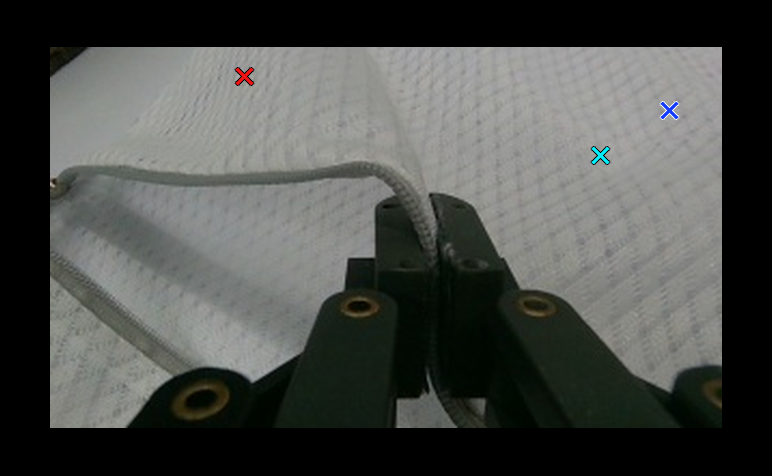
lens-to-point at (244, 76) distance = 20.4 centimetres
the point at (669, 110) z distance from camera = 15.9 centimetres
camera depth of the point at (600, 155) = 15.3 centimetres
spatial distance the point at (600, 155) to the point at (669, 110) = 3.3 centimetres
